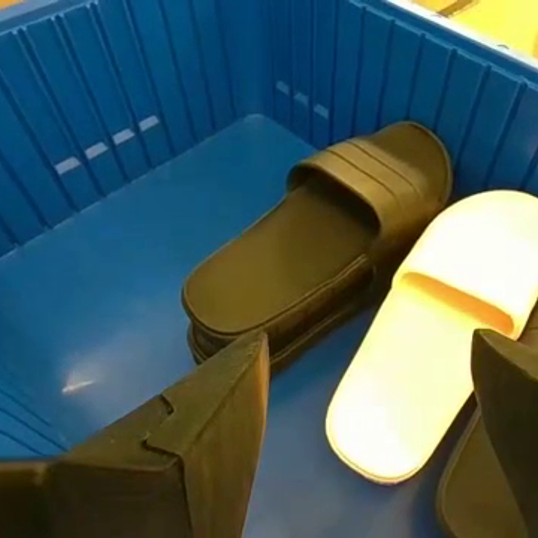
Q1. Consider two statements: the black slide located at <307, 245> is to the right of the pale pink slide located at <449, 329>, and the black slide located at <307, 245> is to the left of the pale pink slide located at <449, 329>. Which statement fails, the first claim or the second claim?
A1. the first claim

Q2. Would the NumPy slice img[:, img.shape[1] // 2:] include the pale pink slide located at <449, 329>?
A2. yes

